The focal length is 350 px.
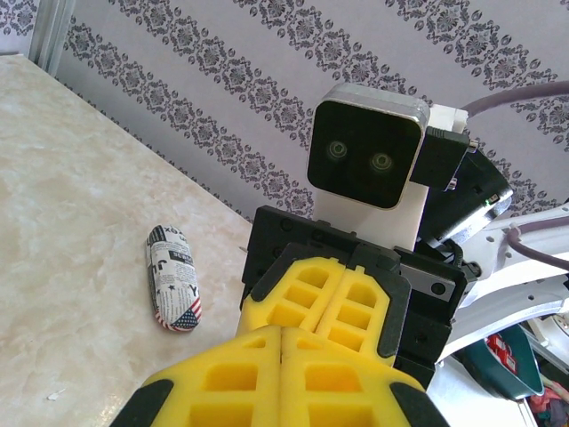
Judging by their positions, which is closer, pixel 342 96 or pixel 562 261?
pixel 342 96

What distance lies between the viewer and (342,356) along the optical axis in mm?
74

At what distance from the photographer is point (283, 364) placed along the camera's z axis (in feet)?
0.23

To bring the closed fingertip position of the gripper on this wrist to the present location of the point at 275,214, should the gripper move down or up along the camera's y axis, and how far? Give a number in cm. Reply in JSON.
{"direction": "up", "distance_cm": 3.5}

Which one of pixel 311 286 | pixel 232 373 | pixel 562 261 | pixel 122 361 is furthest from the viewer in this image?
pixel 122 361

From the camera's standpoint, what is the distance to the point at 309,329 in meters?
0.11

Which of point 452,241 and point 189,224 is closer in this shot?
point 452,241

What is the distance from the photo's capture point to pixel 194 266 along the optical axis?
53.3cm

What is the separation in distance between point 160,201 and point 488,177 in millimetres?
511

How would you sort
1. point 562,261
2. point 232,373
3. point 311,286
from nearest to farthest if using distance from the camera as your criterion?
point 232,373 → point 311,286 → point 562,261

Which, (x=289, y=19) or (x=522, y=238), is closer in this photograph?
(x=522, y=238)

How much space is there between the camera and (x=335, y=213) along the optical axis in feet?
0.56

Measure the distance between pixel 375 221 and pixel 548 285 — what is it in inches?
13.02

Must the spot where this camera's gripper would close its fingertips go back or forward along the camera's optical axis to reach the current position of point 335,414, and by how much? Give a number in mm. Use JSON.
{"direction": "back", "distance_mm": 34}

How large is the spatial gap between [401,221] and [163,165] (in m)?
0.60

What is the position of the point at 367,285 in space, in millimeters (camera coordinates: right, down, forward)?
(33, 26, 131)

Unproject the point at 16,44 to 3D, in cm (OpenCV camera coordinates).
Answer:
(-49.5, -32.4, 65.4)

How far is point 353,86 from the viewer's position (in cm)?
14.2

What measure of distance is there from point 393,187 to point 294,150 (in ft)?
1.83

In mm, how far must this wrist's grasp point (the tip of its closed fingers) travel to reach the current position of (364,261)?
61

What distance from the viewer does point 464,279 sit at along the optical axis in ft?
0.51

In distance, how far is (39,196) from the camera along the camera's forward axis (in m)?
0.46

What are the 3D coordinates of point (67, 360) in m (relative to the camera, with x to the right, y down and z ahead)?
(-0.210, 0.143, 0.344)

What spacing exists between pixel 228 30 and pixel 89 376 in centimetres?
56.9

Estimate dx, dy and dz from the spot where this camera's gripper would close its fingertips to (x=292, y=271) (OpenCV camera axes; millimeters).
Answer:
(5, -13, 40)

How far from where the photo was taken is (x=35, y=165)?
494mm

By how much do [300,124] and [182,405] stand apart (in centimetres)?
63.8
